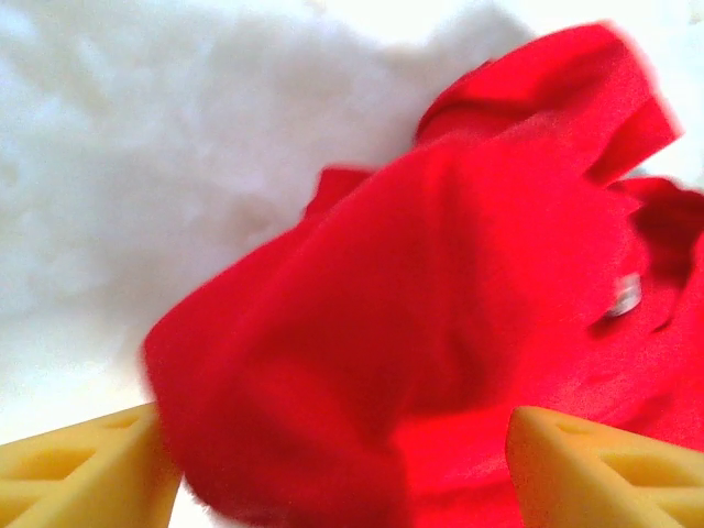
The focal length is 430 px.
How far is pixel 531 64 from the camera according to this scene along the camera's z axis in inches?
5.76

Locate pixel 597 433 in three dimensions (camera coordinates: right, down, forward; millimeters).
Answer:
(45, 30, 77)

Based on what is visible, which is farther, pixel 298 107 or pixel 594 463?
pixel 298 107

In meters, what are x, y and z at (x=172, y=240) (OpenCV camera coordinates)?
(-0.053, -0.008, 0.132)

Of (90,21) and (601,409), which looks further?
(601,409)

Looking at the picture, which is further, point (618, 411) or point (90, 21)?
point (618, 411)

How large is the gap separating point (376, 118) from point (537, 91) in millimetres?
56

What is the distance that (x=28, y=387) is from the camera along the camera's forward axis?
116 mm

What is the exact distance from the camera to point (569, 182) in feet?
0.384

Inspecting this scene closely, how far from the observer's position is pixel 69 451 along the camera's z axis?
7.2 cm

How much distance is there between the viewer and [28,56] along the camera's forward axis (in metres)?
0.114

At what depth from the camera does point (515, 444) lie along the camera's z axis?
0.091 metres

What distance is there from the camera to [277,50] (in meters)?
0.145

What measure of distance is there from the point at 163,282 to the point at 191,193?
29 millimetres

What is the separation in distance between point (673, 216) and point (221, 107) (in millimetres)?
207

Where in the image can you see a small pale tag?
(625, 295)

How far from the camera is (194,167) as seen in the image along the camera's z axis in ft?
0.440
